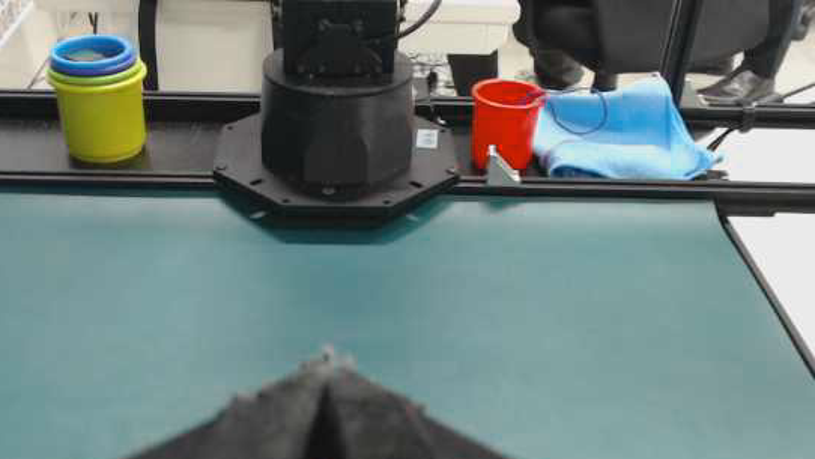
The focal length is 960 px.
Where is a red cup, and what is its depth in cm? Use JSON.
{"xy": [507, 122], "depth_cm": 82.6}
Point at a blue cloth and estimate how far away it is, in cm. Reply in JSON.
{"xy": [620, 127], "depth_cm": 88.7}
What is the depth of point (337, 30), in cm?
67.6
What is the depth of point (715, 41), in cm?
196.2
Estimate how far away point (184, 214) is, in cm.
81.6
